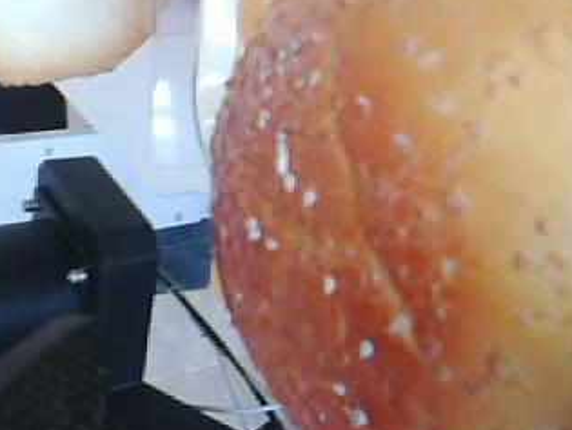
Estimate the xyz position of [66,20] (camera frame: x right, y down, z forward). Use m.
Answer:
(-0.072, -0.065, 0.307)

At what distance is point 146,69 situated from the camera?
0.38m

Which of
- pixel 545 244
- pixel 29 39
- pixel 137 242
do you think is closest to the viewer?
pixel 545 244

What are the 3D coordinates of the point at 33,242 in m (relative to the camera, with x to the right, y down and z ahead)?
(-0.122, 0.013, 0.454)

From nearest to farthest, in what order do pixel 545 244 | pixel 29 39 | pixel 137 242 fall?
pixel 545 244 → pixel 29 39 → pixel 137 242

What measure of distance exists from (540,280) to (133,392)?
0.41 meters

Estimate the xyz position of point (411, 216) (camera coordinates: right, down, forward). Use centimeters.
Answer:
(1.5, 0.0, 10.5)

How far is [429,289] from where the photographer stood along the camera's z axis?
105 millimetres

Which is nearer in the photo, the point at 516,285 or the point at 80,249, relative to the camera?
the point at 516,285

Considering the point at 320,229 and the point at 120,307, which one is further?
the point at 120,307

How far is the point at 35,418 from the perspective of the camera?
10.4cm

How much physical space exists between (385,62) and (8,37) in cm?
22.4

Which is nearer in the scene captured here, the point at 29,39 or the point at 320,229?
the point at 320,229

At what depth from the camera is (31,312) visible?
438 mm

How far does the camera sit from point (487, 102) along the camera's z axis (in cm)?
10.0

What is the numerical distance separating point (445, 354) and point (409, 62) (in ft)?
0.12

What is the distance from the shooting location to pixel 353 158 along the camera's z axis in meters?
0.11

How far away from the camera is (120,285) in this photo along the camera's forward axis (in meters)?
0.44

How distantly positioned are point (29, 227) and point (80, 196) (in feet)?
0.09

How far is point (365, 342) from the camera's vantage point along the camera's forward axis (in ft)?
0.37

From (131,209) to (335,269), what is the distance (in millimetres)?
353

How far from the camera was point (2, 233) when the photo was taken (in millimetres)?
456
